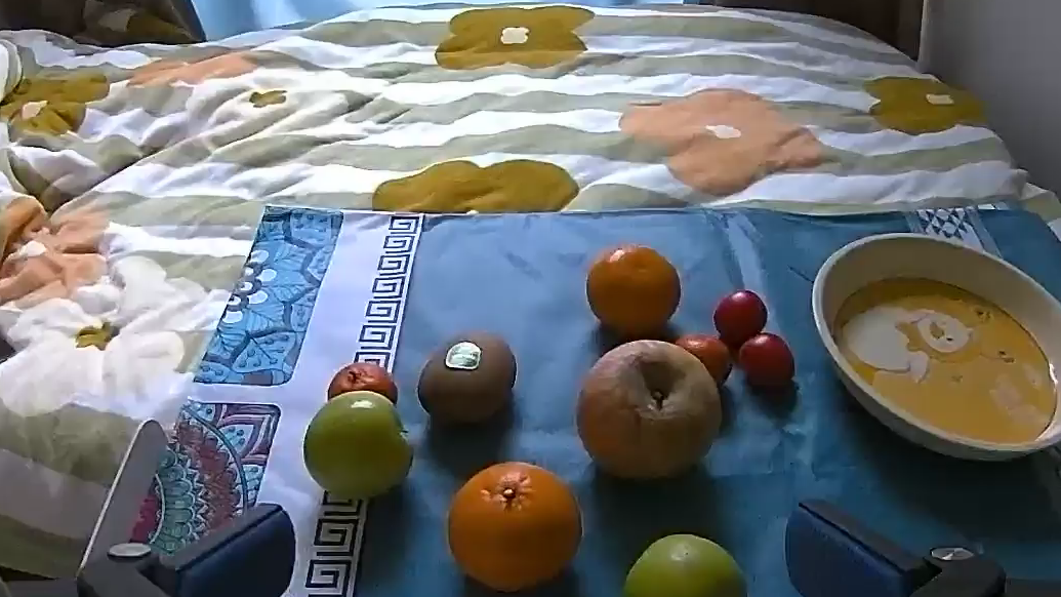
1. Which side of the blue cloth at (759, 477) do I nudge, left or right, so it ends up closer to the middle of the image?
Right
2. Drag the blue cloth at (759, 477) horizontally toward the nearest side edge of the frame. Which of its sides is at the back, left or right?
Left
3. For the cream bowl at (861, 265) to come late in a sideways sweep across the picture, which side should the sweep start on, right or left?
Left
